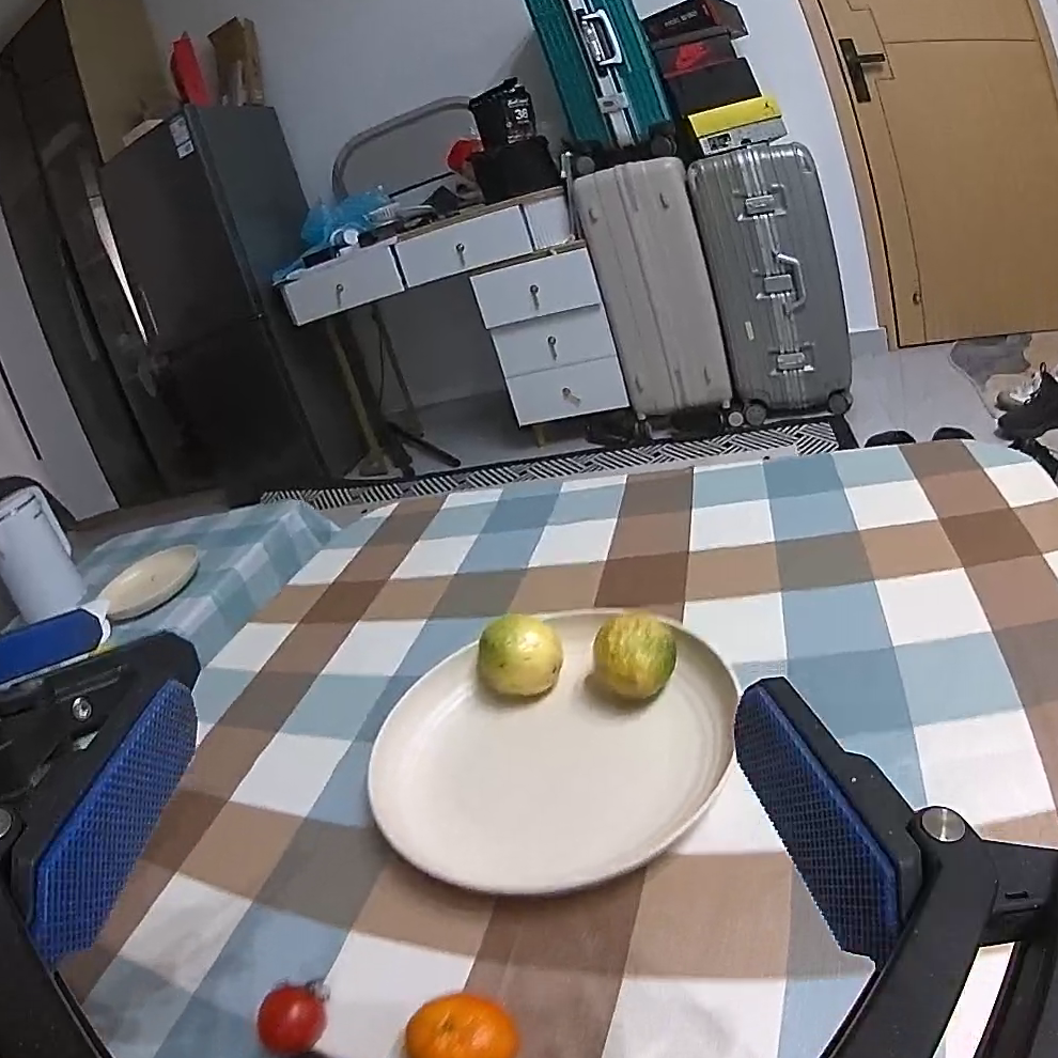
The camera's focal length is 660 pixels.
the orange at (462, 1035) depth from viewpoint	177 millimeters
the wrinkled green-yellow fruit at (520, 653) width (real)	49 millimeters
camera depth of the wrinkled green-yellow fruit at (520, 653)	365 millimeters
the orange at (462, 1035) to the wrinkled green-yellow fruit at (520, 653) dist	217 millimeters
